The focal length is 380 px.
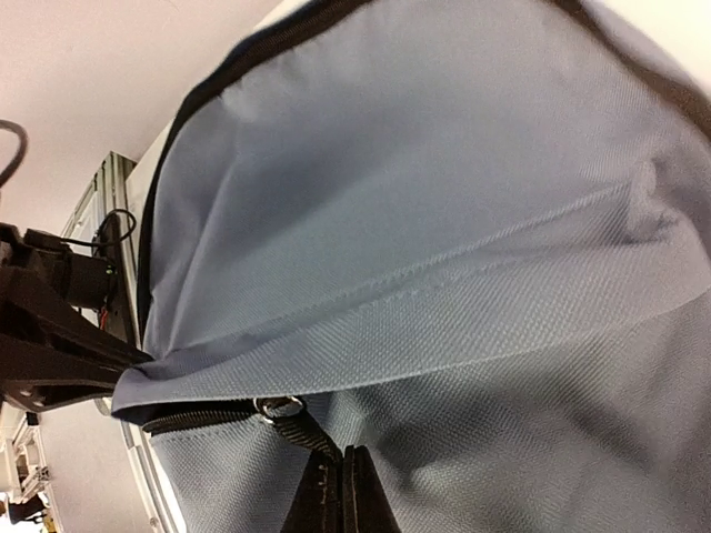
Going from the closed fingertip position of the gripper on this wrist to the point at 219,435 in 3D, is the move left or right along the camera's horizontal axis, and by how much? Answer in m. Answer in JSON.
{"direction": "left", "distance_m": 0.051}

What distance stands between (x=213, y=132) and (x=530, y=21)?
19.8 centimetres

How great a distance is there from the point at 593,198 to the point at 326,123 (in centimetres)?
13.2

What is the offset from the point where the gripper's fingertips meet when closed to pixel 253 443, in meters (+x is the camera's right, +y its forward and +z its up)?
(-0.037, 0.034, -0.014)

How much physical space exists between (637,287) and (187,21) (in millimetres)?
481

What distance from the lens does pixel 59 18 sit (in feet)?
0.90

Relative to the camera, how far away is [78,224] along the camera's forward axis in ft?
1.65

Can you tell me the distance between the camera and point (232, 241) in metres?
0.20

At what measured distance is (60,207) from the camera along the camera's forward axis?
1.604 ft

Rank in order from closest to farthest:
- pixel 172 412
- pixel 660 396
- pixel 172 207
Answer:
1. pixel 660 396
2. pixel 172 412
3. pixel 172 207

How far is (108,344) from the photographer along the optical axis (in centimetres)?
15.2

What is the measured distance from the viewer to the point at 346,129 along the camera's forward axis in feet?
0.59

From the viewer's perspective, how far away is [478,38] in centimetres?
15.3

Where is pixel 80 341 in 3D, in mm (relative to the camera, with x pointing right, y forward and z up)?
(-122, 144, -34)

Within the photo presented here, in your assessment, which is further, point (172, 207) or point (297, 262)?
point (172, 207)

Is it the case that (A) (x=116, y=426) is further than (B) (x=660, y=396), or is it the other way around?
(A) (x=116, y=426)

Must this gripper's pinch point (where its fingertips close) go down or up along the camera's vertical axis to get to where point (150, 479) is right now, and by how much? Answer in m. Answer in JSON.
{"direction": "down", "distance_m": 0.166}

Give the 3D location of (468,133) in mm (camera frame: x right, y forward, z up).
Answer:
(51, 149, 56)

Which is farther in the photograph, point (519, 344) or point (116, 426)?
point (116, 426)

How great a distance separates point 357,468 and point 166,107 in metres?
0.51

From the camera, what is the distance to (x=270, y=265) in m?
0.18

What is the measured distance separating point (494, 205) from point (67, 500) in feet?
2.46

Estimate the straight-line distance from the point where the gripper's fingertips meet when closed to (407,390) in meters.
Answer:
0.04

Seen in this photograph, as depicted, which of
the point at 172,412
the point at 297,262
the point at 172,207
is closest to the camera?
the point at 172,412

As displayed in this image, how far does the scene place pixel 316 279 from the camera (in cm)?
16.7

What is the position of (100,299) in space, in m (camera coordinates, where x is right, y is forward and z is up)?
(-0.287, 0.381, -0.037)

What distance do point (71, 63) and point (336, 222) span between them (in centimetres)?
41.9
